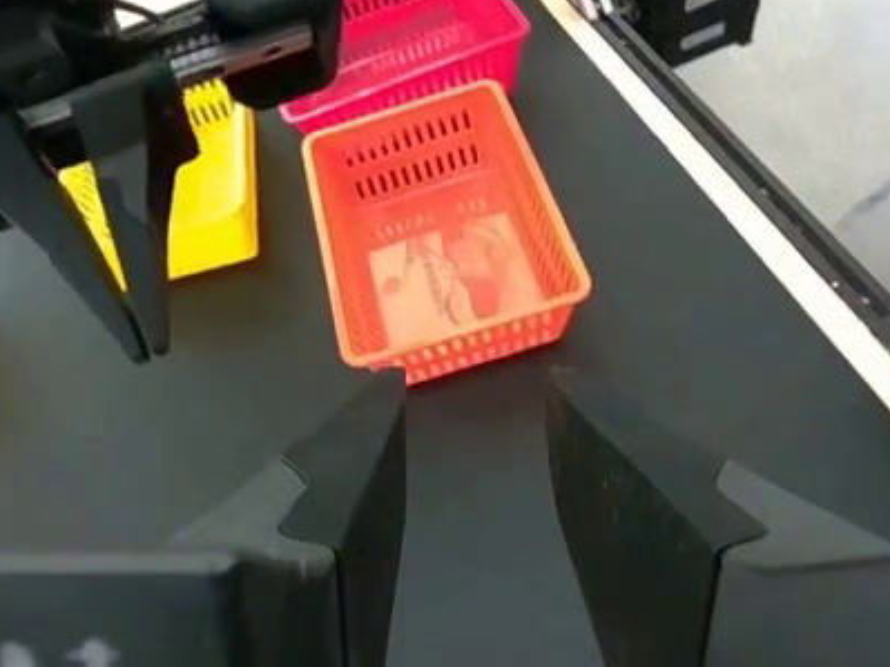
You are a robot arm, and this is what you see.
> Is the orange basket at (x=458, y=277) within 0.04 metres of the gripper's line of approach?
no
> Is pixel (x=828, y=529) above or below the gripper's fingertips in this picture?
below
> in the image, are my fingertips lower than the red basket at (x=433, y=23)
yes
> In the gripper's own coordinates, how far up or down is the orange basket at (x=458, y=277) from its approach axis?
0.081 metres down
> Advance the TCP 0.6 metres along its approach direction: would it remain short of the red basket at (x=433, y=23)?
no
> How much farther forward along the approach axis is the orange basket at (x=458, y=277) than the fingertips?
approx. 0.270 metres
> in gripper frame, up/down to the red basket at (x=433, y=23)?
0.046 metres up
